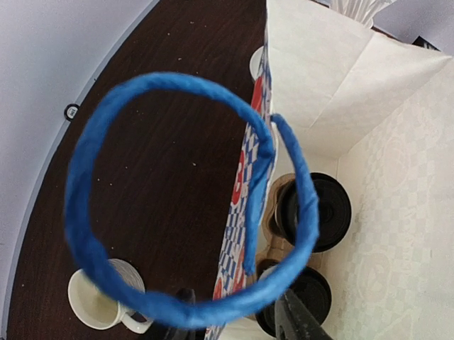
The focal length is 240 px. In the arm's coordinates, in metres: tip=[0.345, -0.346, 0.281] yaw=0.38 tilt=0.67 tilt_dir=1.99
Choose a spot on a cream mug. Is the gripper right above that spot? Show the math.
Cream mug: at (93, 307)
Spot straight below the gripper: (240, 254)
Gap right in the image ≈ -0.224 m
Gap up in the image ≈ -0.098 m
Image right, in the arm's axes = (cos(yaw), sin(yaw)) = (cos(0.38), sin(0.38)) = (0.929, 0.371)
Image up, in the arm's axes = (-sin(yaw), cos(yaw)) = (-0.371, 0.929)
Move = gap right × image right + gap up × image up = -0.224 × (0.929, 0.371) + (-0.098) × (-0.371, 0.929) = (-0.172, -0.174) m
New position = tip + move = (0.345, -0.346) + (-0.172, -0.174) = (0.173, -0.520) m
Length of the move = √((-0.172)² + (-0.174)²) = 0.245 m
Lined up (within 0.02 m)? 0.245 ≥ 0.02, so no
